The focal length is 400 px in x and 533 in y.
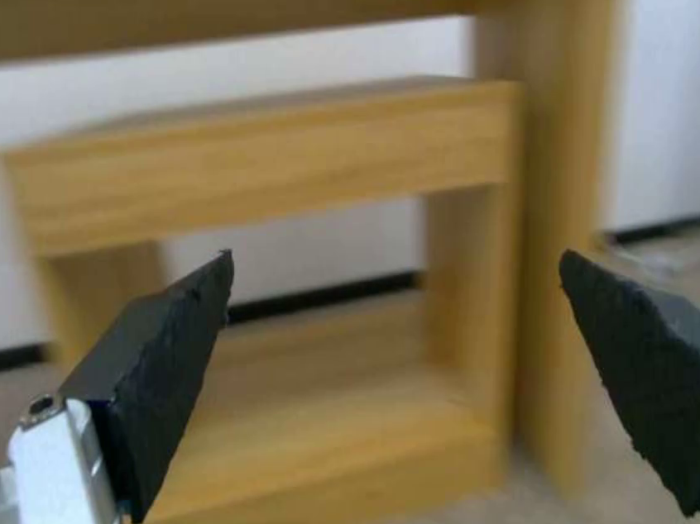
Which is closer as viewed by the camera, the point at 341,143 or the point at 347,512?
the point at 341,143

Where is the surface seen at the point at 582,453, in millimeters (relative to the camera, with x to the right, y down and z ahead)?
(365, 226, 612)

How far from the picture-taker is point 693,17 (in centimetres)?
116.5

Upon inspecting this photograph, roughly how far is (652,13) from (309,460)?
133.8 centimetres

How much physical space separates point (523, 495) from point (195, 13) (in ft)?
2.648

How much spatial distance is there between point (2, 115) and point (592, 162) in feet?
3.964

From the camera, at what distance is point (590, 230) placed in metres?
0.523

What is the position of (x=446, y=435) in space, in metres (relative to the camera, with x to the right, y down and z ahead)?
(0.159, 0.214, 0.654)

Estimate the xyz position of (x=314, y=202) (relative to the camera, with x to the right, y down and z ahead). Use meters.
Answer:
(-0.042, -0.054, 0.492)

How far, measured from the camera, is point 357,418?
27.69 inches

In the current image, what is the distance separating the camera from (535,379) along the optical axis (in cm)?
69.3

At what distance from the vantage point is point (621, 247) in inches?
51.77

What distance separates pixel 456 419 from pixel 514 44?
47.8 cm

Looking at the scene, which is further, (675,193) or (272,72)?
(675,193)

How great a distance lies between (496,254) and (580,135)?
161 millimetres

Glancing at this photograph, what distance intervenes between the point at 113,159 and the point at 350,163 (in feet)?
0.853

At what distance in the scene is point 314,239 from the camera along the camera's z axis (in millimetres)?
1248

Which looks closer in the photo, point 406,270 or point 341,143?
point 341,143

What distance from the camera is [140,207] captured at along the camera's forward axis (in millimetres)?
464

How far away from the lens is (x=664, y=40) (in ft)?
3.840

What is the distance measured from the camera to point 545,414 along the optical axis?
680mm

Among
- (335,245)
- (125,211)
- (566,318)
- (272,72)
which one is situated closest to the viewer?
(125,211)

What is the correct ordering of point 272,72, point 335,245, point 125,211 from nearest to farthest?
point 125,211 < point 272,72 < point 335,245
